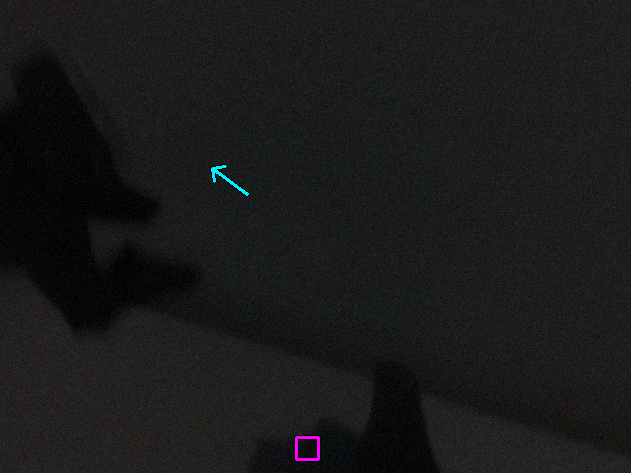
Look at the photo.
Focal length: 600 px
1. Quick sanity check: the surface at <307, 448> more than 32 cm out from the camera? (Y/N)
Y
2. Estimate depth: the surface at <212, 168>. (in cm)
84.7 cm
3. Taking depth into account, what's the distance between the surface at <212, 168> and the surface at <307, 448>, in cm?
40.4 cm
